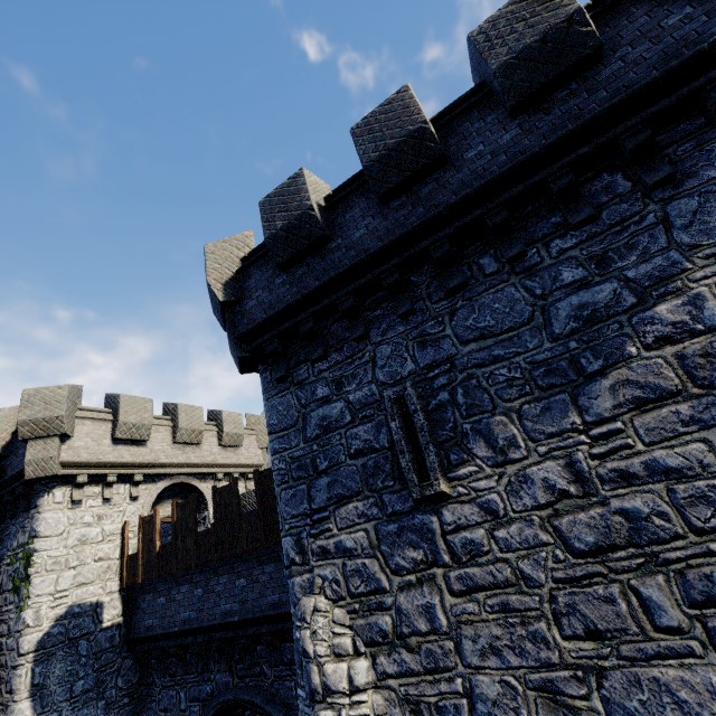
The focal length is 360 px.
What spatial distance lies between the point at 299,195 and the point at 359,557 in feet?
22.9

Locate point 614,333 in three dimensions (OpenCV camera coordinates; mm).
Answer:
(3468, -325, 4836)

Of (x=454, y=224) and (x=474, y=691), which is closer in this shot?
(x=474, y=691)

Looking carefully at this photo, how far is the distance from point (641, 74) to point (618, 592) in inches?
270

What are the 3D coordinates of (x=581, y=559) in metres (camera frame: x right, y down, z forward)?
(2.75, 2.49, 4.41)

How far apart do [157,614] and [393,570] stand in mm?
10844

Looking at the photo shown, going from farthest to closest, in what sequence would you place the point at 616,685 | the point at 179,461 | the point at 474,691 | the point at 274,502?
1. the point at 179,461
2. the point at 274,502
3. the point at 474,691
4. the point at 616,685

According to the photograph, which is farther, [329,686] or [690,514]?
[329,686]

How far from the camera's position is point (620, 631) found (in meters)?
4.08

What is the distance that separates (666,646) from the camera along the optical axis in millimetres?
3867

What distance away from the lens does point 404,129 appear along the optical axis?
21.0 ft

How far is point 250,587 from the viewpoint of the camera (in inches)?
401

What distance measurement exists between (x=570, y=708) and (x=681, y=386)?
3.99 m

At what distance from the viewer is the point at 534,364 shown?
5258 mm

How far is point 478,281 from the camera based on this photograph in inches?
237

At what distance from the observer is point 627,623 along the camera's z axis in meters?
4.07

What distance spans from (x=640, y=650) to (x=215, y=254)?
396 inches

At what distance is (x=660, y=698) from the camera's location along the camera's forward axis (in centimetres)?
379

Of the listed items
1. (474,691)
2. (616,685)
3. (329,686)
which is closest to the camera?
(616,685)

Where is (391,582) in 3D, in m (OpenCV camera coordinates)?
(0.51, 3.46, 5.52)

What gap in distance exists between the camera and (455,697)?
15.5ft

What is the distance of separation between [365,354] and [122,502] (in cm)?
1306

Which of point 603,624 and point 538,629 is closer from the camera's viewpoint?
point 603,624
